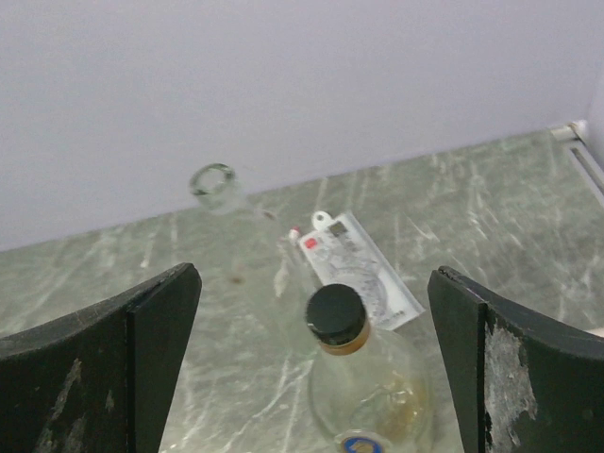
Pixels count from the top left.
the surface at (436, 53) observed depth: 47.5cm
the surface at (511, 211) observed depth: 49.0cm
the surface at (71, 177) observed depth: 60.1cm
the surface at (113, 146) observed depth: 56.4cm
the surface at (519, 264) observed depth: 44.6cm
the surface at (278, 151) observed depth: 57.8cm
